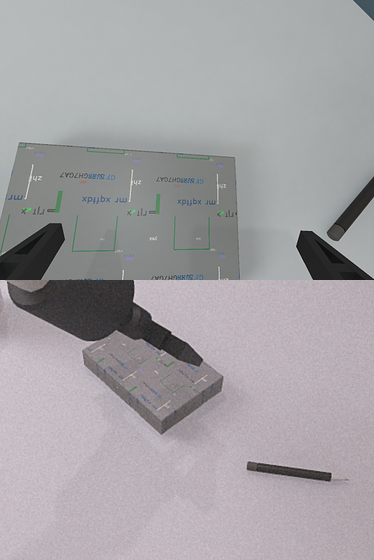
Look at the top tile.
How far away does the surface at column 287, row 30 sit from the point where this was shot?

Around 9.1 in

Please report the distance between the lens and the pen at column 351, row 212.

Around 7.0 in

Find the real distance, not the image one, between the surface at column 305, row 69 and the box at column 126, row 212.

Around 8.2 in

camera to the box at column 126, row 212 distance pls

Around 5.0 in

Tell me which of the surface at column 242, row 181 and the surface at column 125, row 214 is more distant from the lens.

The surface at column 242, row 181

